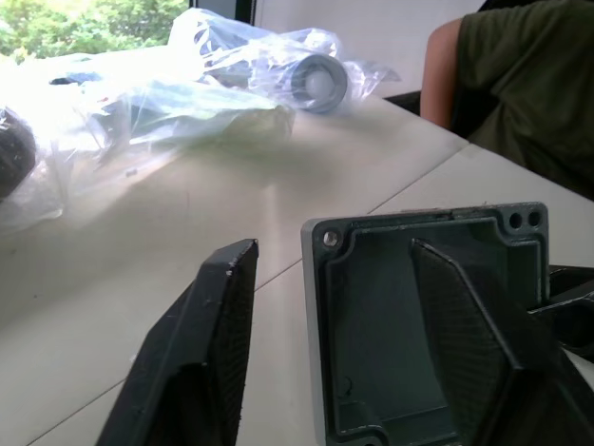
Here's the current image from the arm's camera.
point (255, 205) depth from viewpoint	0.33m
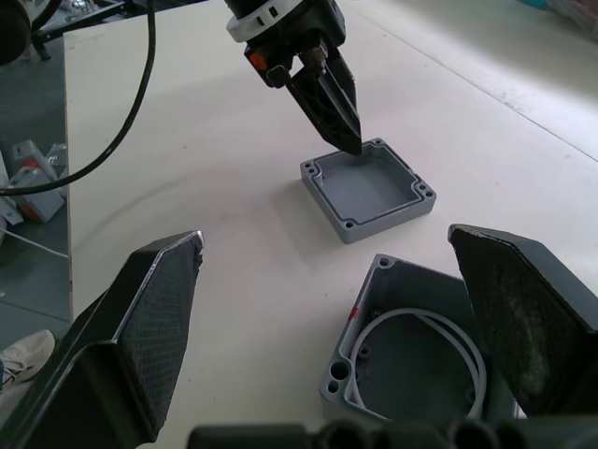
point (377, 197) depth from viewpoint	0.27m
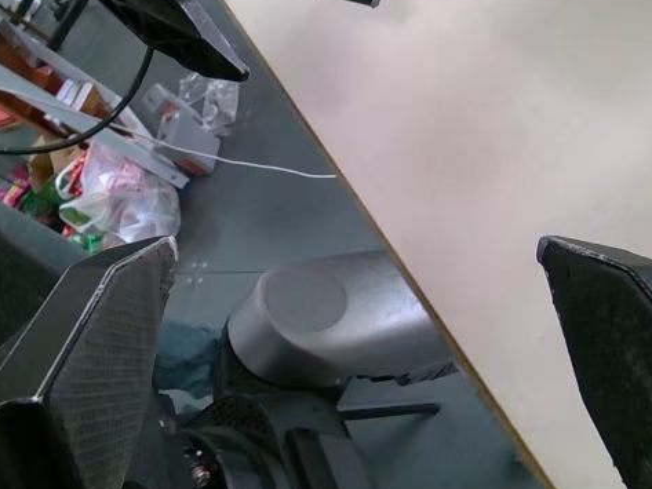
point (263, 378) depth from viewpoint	0.36m
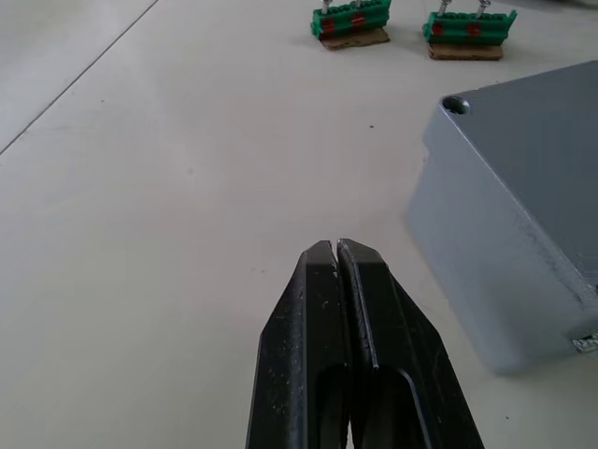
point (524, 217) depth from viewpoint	0.09m
